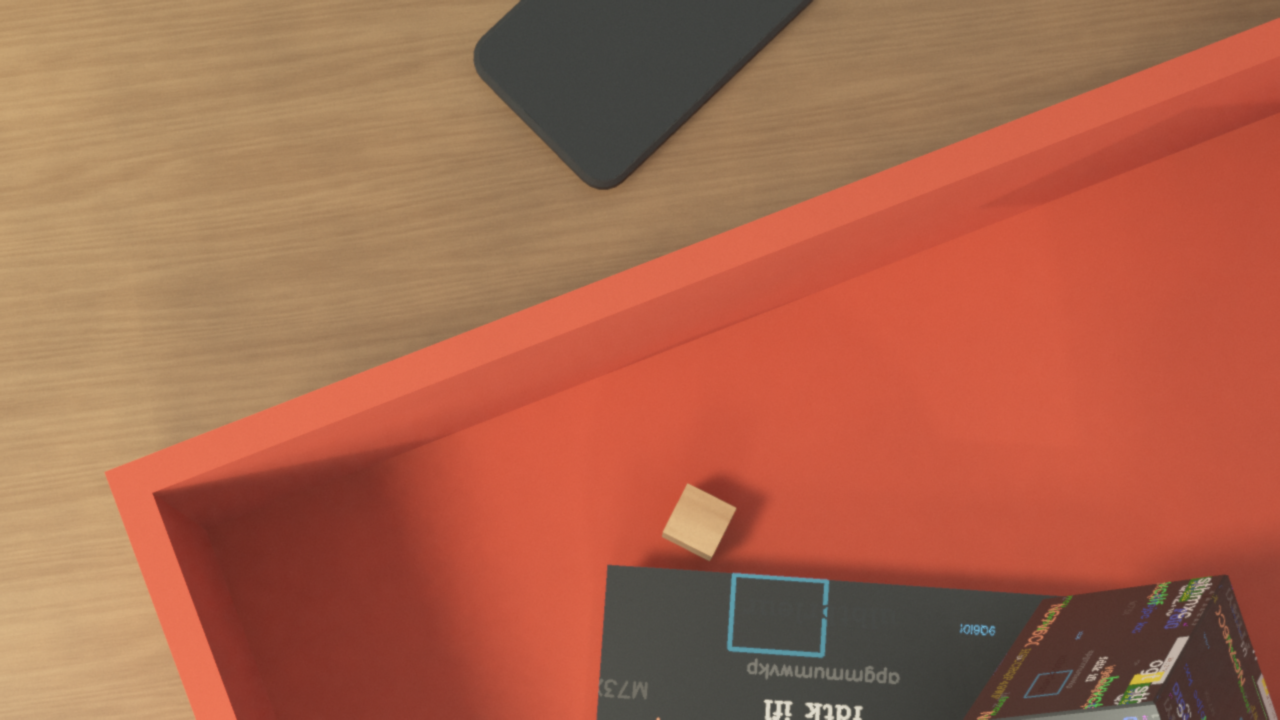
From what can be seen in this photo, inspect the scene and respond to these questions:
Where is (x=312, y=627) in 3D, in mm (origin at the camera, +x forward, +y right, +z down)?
(965, -108, 88)

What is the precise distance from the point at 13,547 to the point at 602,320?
234mm

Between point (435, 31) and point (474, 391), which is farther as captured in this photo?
point (435, 31)

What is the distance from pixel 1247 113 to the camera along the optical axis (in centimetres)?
96.8

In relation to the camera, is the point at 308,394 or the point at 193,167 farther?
the point at 193,167

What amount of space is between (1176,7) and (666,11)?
0.175 m

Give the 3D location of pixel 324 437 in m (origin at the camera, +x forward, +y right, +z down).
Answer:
(0.878, -0.095, 0.023)

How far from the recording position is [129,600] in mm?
969

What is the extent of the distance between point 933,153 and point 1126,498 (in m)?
0.167

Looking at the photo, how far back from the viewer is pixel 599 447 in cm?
97.6

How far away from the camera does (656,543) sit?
3.185 feet

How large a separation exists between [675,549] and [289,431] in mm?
166

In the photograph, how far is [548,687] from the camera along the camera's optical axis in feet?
3.161

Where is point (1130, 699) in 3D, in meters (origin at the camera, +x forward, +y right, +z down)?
(0.831, 0.139, 0.096)

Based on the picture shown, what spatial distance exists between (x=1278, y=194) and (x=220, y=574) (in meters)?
0.377

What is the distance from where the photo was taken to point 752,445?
976 mm

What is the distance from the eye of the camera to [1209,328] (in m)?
0.984

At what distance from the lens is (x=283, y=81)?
0.996 meters

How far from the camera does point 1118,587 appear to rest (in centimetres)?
97.1

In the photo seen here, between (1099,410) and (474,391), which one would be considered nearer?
(474,391)

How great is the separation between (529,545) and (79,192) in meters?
0.194
